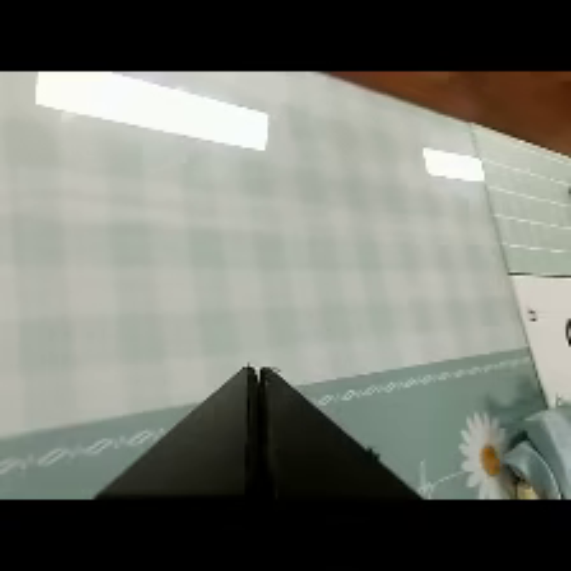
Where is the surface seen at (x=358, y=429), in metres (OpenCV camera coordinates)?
(0.096, 0.140, 0.639)

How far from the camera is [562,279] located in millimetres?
1049

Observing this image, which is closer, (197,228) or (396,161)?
(197,228)

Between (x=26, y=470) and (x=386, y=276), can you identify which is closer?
(x=26, y=470)

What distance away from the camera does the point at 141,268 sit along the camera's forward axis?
1.730 feet

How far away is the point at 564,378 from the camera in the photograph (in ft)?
3.096

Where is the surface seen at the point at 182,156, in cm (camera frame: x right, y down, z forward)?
(-8.1, -13.4, 59.2)

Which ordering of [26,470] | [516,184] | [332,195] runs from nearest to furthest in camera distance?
[26,470]
[332,195]
[516,184]

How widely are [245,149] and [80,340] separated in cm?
28.9

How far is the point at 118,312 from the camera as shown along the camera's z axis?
50.2 cm

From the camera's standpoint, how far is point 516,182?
1.054 metres

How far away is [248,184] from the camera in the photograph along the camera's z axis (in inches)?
25.17

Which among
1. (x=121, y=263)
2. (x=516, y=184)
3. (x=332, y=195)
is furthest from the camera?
(x=516, y=184)

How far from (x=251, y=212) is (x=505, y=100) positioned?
0.611 meters

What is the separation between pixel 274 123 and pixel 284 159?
0.148 feet

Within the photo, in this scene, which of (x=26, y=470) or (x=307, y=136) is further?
(x=307, y=136)

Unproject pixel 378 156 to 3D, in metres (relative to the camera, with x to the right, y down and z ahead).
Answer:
(0.149, -0.184, 0.812)

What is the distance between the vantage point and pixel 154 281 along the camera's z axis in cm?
53.2

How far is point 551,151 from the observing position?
1198 millimetres

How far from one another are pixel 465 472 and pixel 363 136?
44.0cm

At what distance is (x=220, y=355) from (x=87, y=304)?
0.428ft

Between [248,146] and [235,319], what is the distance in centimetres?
20.0

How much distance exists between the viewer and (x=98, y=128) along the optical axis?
0.538 meters
